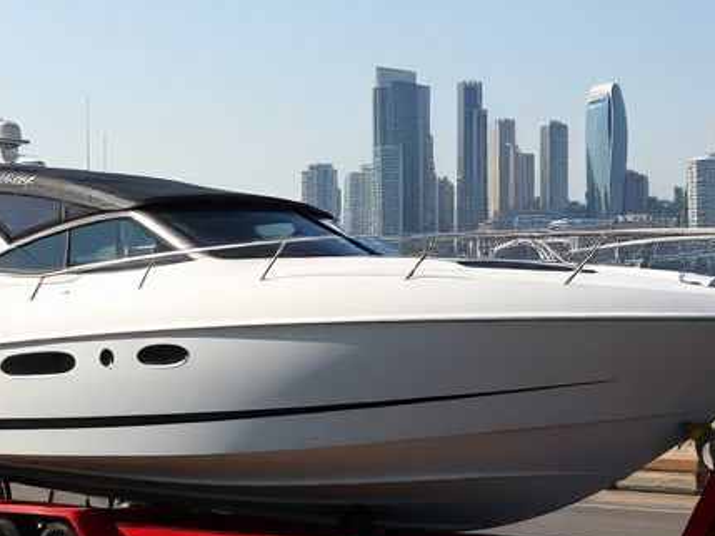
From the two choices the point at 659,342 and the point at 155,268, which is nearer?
the point at 659,342

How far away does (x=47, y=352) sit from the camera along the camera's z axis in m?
11.6

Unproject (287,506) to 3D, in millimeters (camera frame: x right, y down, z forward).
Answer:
(-497, 1700, 11408)

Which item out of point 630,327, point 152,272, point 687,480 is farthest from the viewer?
point 687,480

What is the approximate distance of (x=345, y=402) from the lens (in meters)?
10.2

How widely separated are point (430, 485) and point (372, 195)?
4236 cm

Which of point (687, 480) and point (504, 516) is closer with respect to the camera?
point (504, 516)

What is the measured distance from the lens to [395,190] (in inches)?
2334

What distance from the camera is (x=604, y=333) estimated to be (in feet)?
31.4

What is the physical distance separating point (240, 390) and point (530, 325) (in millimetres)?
2055

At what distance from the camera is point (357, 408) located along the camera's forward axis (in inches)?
402

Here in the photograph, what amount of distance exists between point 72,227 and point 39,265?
41 cm

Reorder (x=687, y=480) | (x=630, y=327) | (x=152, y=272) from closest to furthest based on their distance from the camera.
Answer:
(x=630, y=327), (x=152, y=272), (x=687, y=480)

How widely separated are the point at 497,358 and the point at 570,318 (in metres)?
0.52

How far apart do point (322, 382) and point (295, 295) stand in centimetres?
60

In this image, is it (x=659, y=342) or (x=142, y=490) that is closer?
(x=659, y=342)

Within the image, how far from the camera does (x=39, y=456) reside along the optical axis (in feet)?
39.2

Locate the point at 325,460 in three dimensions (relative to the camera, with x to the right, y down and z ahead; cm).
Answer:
(-21, 126, 1051)

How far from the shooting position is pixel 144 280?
1134 centimetres

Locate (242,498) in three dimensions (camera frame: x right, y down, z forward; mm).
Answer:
(-816, 1641, 11387)

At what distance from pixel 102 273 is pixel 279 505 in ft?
7.09

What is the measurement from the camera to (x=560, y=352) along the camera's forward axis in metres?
9.68

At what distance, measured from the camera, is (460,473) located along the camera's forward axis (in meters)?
10.3
